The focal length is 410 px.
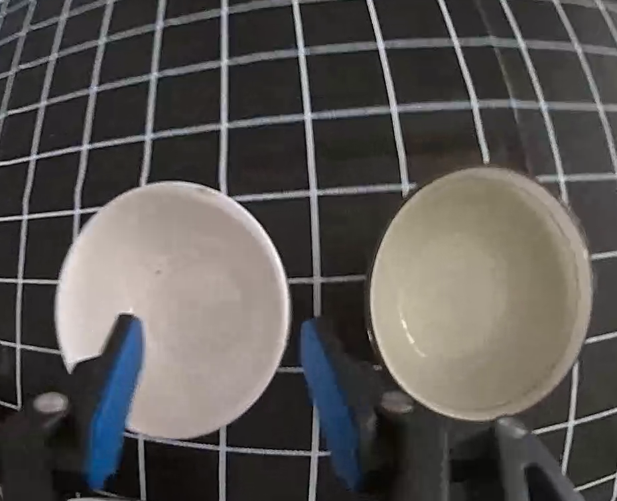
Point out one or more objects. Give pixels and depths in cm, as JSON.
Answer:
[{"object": "plain white bowl", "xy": [181, 286], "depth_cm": 20.1}]

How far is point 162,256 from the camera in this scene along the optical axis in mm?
194

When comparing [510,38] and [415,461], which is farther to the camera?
[510,38]

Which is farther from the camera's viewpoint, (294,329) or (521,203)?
(294,329)

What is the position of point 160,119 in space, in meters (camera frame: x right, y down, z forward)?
(-0.092, -0.084, 0.236)

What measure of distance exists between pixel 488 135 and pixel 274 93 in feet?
0.429

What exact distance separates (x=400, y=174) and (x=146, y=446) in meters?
0.212

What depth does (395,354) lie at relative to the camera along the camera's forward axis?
160mm

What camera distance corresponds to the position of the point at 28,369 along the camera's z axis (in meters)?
0.219

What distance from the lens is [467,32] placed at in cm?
22.5

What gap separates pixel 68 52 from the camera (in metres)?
0.256

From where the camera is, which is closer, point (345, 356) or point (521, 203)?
point (345, 356)

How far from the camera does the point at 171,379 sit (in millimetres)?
187

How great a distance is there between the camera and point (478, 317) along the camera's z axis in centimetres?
17.8

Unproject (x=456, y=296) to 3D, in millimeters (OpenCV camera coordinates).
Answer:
(71, 22, 184)

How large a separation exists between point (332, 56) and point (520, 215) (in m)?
0.147

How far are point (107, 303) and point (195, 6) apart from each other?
216mm

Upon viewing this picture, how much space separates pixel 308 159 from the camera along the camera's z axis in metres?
0.223
